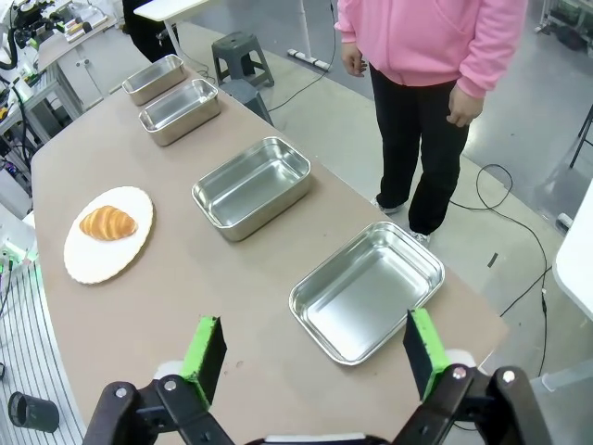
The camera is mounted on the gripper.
Judging from the image, the container at pixel (262, 181) is about 19.0 cm long.
